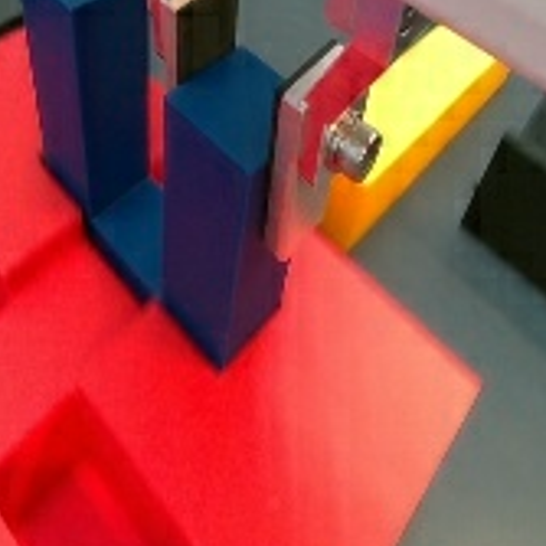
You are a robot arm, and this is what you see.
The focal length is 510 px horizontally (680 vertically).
Prompt: distance the surface at column 544, row 197 and the surface at column 240, row 243
Response: 19.8 cm

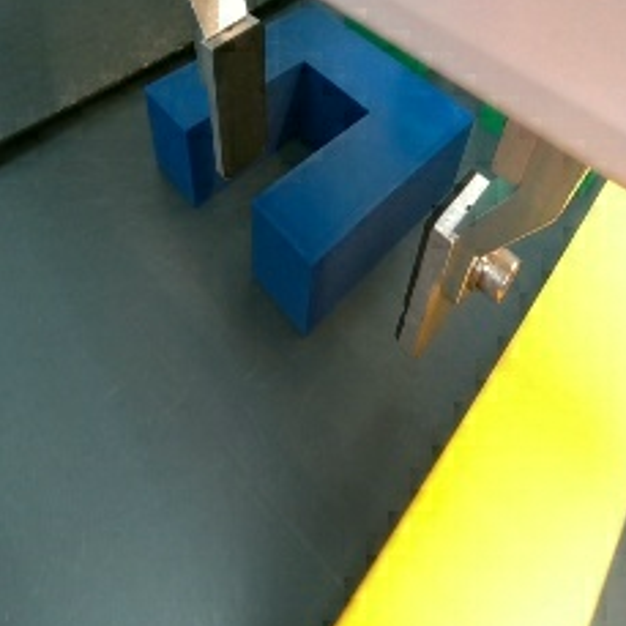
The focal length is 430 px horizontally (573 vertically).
Prompt: distance the surface at column 575, row 364 and the surface at column 47, row 528
Response: 15.3 cm

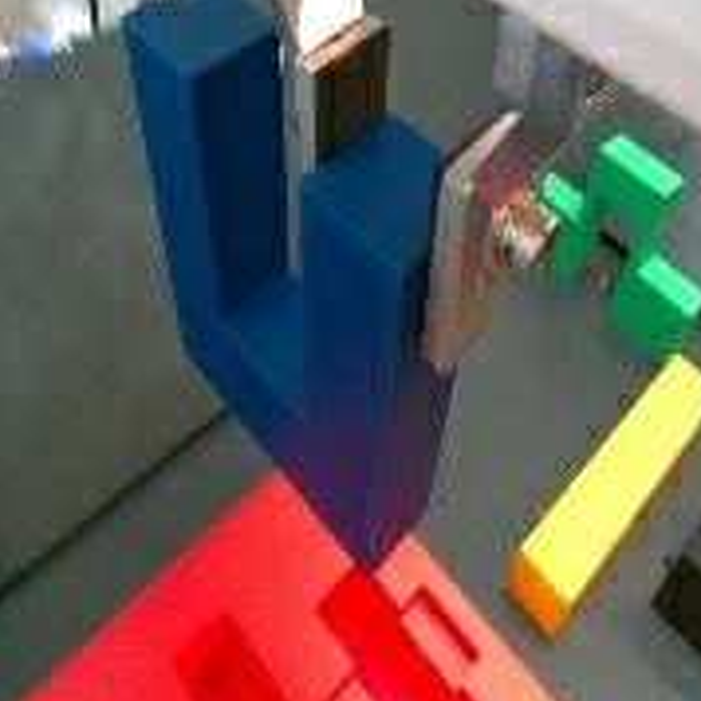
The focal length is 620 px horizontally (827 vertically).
Prompt: distance the surface at column 687, row 293 and the surface at column 521, row 443
Response: 17.1 cm

